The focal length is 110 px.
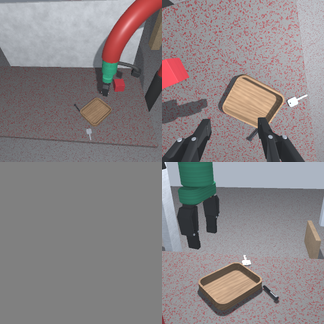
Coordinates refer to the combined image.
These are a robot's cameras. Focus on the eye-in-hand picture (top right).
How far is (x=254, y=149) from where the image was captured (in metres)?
0.378

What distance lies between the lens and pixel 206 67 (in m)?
0.303

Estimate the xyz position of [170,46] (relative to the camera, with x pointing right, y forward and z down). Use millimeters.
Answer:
(-192, 286, -92)

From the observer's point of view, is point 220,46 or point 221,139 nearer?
point 220,46

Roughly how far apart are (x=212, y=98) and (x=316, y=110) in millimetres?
1409

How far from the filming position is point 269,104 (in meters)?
0.334

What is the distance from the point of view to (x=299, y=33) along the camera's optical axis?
289 millimetres

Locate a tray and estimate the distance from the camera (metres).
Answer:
(252, 101), 0.329 metres

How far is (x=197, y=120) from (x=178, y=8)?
1.023ft

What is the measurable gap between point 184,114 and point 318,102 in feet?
4.671

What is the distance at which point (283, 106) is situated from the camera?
1.116 feet

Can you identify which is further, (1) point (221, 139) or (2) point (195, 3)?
(1) point (221, 139)

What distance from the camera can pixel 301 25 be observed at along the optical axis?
1.081 m

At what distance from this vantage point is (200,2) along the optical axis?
0.263 meters

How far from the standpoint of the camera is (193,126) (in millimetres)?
349

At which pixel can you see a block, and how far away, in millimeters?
[166, 73], 246 millimeters

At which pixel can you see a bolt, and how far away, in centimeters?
[252,136], 35.3 centimeters

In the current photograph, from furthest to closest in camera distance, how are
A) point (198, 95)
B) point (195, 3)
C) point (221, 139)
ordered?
point (221, 139), point (198, 95), point (195, 3)

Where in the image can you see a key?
[295,100]

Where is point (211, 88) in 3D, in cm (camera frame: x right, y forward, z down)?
(-9.1, 31.9, 2.2)

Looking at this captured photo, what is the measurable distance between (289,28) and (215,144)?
0.414 metres
